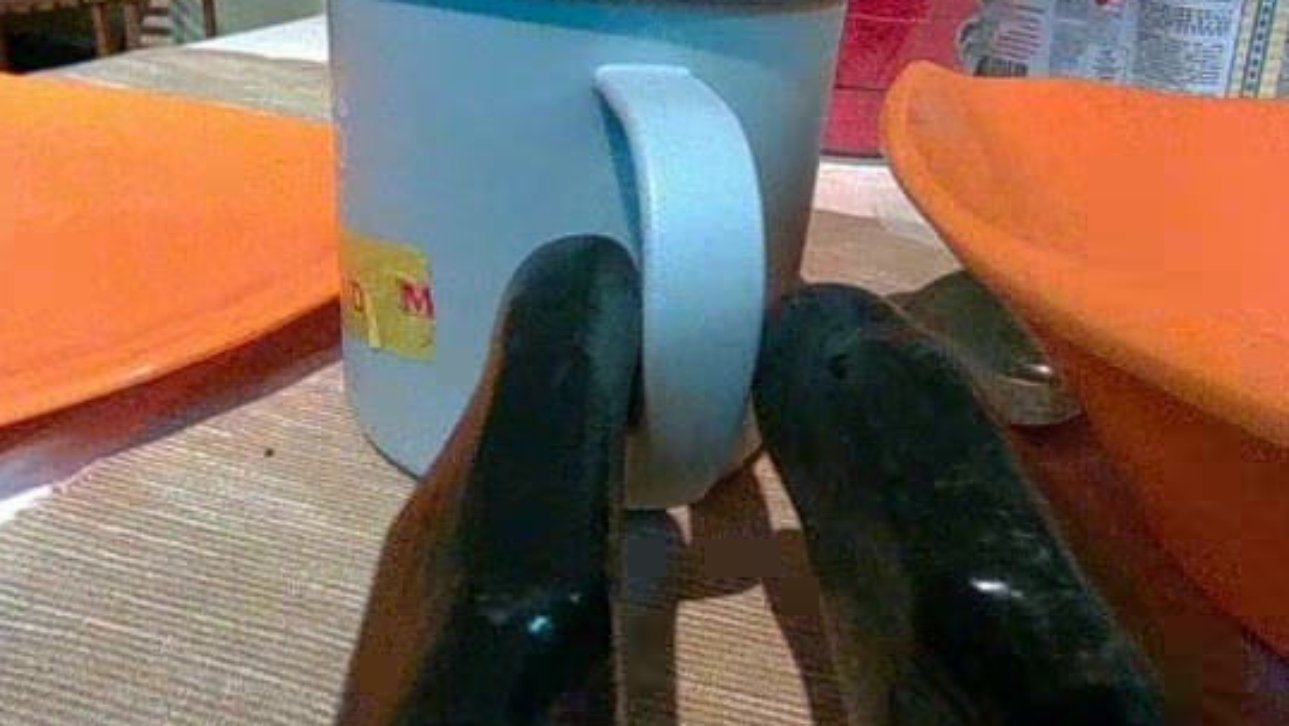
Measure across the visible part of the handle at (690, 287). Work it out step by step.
Actual size ≈ 5.0 cm
Edges: (672, 67), (708, 487)
Apparent size = √((708 - 672)² + (487 - 67)²) = 422 px
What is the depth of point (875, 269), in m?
0.24
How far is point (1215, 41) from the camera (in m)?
0.34
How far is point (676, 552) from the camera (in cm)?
13.6
